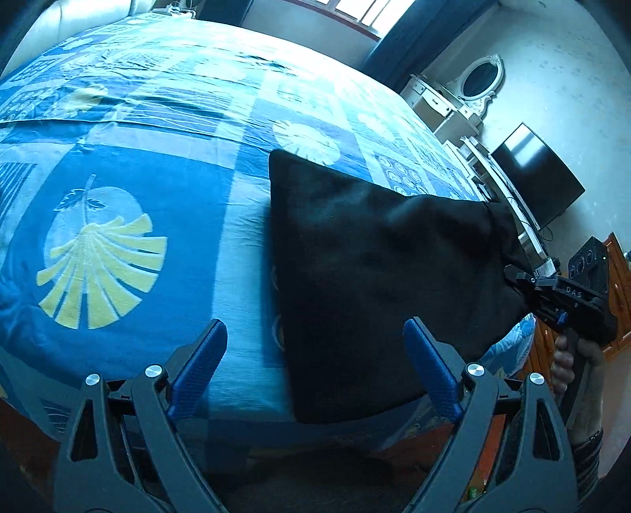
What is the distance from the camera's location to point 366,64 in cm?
219.4

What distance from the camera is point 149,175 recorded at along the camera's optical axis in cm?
19.1

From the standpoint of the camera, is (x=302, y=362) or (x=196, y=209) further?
(x=196, y=209)

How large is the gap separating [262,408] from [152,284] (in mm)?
119

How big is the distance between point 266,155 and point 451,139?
93.97 inches

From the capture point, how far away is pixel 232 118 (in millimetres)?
302

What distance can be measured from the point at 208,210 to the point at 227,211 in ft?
0.062

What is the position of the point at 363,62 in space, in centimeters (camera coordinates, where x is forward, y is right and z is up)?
(222.7, 58.7, 233.7)

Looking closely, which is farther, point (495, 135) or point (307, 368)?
point (495, 135)

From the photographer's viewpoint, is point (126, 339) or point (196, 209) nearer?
point (126, 339)

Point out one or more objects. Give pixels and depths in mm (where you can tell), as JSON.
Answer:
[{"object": "bed", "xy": [118, 205], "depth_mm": 160}, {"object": "TV", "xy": [536, 174]}]

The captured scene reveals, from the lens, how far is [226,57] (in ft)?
1.525

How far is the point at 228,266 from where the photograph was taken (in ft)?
0.616

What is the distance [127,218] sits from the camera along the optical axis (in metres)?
0.160

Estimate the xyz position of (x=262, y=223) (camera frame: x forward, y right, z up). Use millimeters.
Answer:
(228, -50, 31)

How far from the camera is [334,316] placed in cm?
17.5

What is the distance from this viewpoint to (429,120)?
81.62 inches

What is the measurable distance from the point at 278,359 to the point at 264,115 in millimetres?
360
